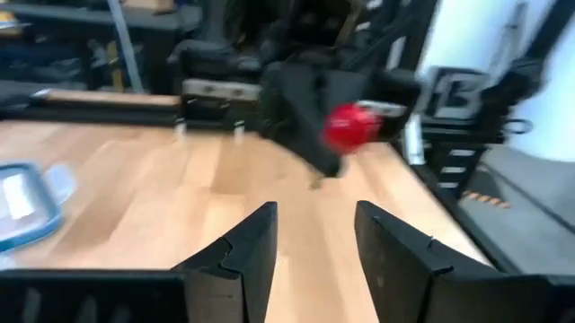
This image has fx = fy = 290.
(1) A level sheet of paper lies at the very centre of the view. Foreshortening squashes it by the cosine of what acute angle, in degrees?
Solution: 59 deg
